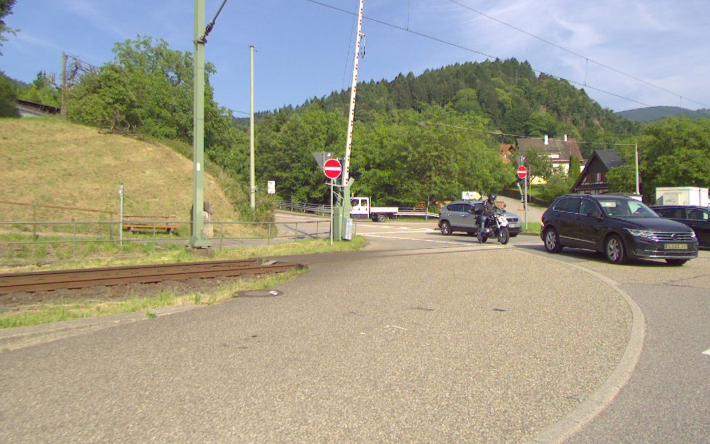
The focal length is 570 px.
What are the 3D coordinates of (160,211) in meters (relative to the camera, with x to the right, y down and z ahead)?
(-7.79, -0.40, 22.24)

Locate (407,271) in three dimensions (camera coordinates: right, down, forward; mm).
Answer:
(1009, 912, 11154)

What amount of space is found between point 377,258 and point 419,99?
47.7m

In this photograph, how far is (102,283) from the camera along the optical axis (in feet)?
30.7

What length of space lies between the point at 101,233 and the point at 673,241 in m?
16.2

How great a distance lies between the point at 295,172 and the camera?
75.6m

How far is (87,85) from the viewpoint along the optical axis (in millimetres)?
38537

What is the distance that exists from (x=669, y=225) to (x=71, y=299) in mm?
12557

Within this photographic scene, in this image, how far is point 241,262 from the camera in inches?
509

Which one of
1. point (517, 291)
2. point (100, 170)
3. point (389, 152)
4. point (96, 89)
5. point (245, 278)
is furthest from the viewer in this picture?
point (389, 152)

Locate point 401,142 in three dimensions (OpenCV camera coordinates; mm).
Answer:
(4525, -7526, 56015)

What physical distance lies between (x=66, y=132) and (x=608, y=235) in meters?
28.4

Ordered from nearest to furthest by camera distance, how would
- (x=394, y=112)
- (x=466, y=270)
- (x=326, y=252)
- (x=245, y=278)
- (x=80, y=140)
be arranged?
1. (x=245, y=278)
2. (x=466, y=270)
3. (x=326, y=252)
4. (x=80, y=140)
5. (x=394, y=112)

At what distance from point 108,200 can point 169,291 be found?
14836mm

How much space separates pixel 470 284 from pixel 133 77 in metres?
39.4

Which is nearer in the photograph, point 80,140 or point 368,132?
point 80,140

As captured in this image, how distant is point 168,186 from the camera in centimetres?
2618

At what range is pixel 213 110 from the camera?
1804 inches

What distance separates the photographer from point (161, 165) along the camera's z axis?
97.0ft

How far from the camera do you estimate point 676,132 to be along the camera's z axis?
66509mm

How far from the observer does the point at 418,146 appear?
57.3 meters

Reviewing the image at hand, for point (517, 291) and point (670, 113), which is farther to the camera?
point (670, 113)

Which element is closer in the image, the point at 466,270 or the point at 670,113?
the point at 466,270
